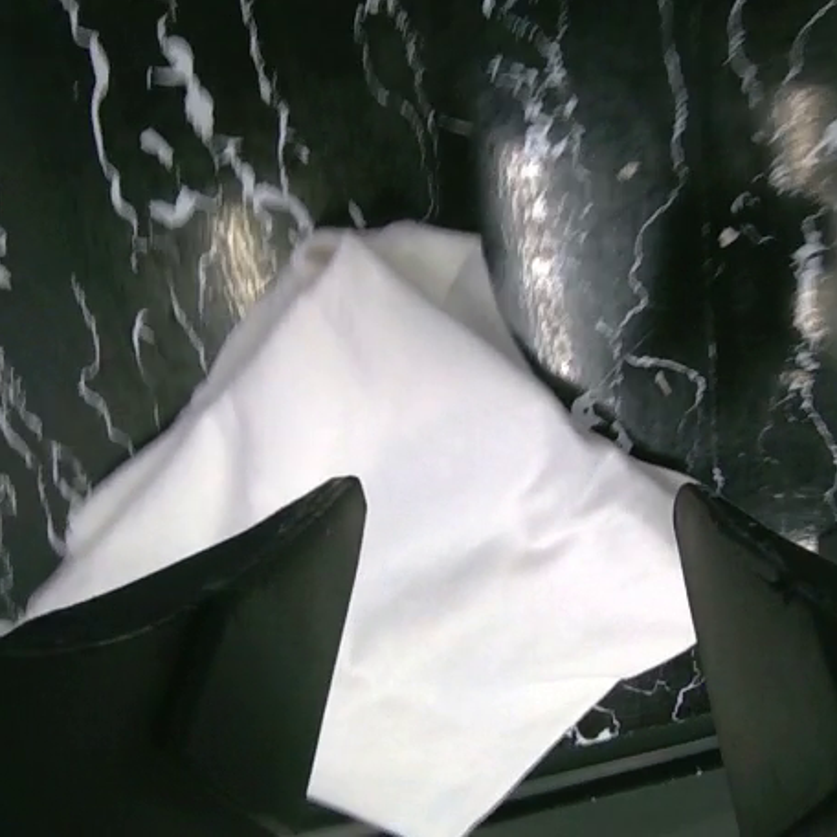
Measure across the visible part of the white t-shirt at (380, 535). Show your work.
Actual span ≈ 22.0 cm
Opposite edges: (201, 384), (586, 709)
Span in the image = √((586 − 201)² + (709 − 384)²) = 504 px
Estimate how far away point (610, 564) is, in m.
0.299
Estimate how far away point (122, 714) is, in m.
0.062
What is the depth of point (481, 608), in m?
0.292
